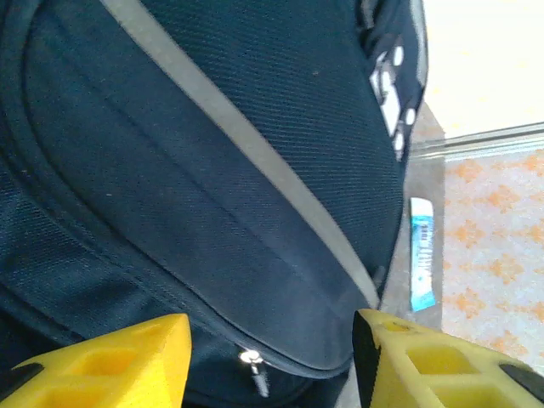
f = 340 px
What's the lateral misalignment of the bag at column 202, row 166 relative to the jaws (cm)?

left 2.5

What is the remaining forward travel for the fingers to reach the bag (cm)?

4.2

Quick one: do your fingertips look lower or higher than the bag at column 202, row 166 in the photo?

lower

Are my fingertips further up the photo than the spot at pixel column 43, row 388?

yes

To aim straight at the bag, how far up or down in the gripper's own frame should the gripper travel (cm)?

up 3.3

